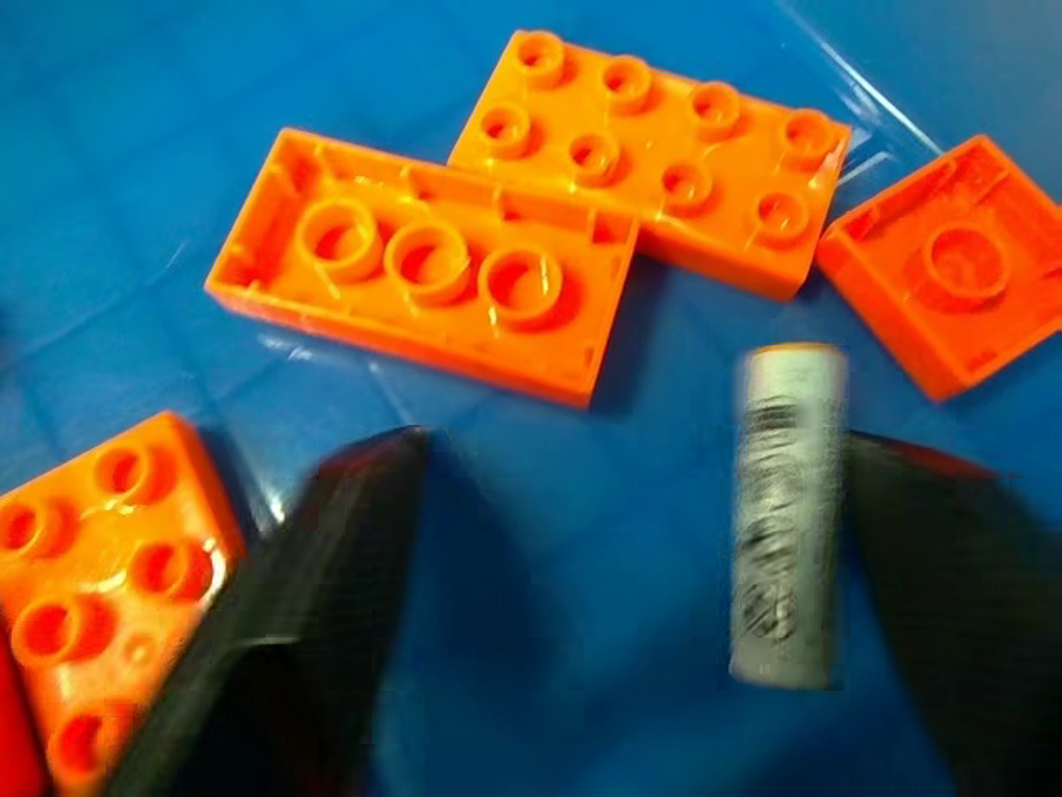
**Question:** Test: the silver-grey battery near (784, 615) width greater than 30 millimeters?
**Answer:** No.

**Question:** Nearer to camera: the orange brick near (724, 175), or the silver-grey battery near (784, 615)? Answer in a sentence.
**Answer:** Between the silver-grey battery near (784, 615) and the orange brick near (724, 175), the nearer to the camera turns out to be the silver-grey battery.

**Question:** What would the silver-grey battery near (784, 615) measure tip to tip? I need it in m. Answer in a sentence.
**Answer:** The longest measurement of the silver-grey battery near (784, 615) is around 0.048 meters.

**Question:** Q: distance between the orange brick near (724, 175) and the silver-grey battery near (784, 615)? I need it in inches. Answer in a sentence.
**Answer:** A string stretched from the orange brick near (724, 175) to the silver-grey battery near (784, 615) would measure 2.8 inches.

